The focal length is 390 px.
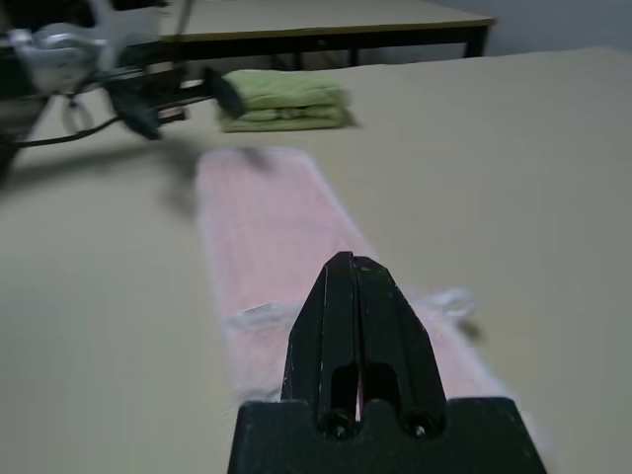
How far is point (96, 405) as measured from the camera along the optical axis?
205mm

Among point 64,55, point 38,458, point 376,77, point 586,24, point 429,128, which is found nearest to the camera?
point 38,458

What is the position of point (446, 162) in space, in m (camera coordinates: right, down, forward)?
(0.153, -0.085, 0.442)

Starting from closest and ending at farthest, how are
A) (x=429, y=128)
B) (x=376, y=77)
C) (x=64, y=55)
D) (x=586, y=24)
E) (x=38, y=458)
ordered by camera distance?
(x=38, y=458) → (x=64, y=55) → (x=429, y=128) → (x=376, y=77) → (x=586, y=24)

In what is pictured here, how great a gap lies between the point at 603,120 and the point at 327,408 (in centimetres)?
67.2

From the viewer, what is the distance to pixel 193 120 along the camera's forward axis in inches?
20.39

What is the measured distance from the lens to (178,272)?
0.942ft

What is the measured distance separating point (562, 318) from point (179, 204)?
0.32 metres

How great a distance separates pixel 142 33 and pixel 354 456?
1.279 feet

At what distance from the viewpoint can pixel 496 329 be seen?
254mm

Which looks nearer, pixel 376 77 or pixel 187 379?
pixel 187 379

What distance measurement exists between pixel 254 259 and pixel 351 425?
0.23m

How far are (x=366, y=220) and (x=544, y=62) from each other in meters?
0.75

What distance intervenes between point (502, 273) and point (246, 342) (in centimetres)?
20.0

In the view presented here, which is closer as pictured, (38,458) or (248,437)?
(248,437)

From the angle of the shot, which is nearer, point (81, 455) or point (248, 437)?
point (248, 437)

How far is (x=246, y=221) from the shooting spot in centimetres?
32.2

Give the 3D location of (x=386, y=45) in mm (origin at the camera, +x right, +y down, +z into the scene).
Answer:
(229, -587, 1187)

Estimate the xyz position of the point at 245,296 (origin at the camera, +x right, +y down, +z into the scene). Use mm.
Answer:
(-44, 40, 258)

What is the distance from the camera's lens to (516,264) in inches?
12.02

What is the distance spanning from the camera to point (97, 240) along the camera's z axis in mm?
314

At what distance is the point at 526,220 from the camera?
0.35 metres

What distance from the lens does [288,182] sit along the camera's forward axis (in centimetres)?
37.6
